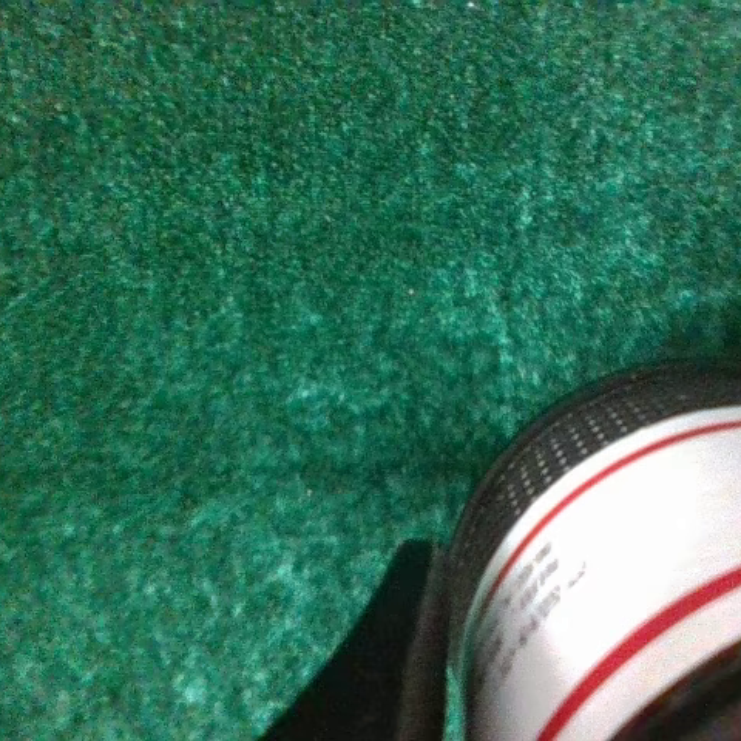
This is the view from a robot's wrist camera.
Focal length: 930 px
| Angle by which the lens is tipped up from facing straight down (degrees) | 18 |
